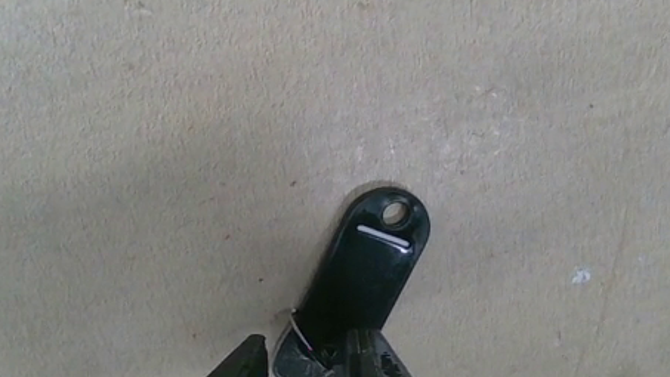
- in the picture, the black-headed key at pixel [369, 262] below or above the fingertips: Above
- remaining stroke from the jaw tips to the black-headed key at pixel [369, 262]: 17 mm
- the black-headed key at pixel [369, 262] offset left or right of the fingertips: Right by 13 mm
